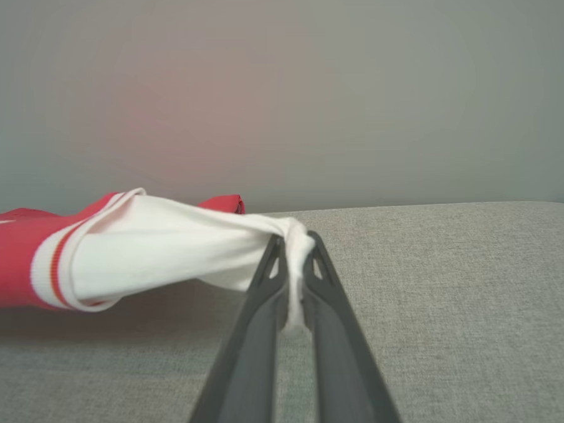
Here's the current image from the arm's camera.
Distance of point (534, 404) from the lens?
roughly 143 mm
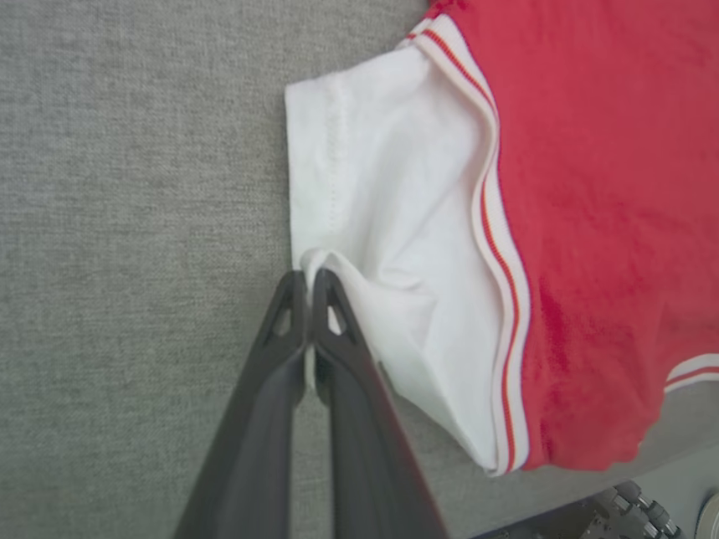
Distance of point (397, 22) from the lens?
roughly 145 mm
